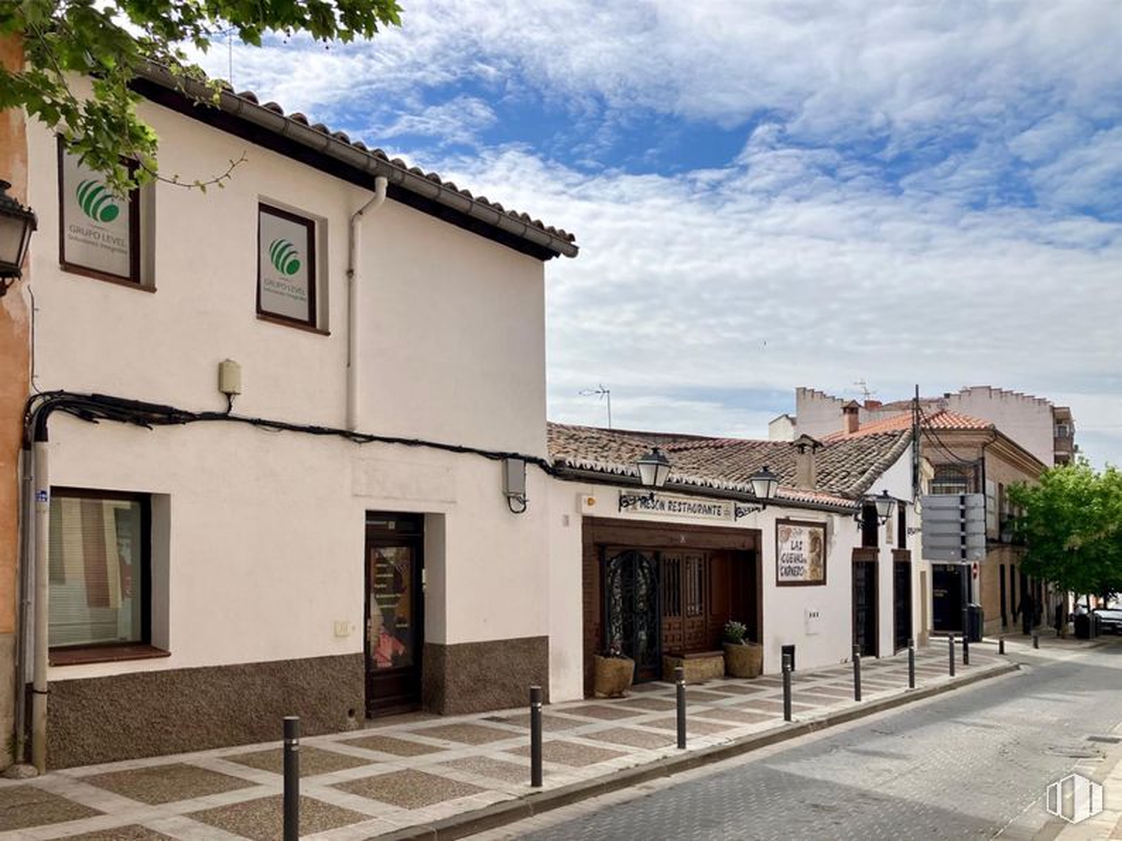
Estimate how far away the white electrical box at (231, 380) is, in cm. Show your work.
Opposite edges: (230, 359), (230, 396)
Physical span: about 34.4 cm
Span in pixels = 396 - 359 = 37 px
Focal length: about 1060 px
Depth = focal length * physical span / span in pixels = 1060 * 34.4 / 37 = 985.5 cm
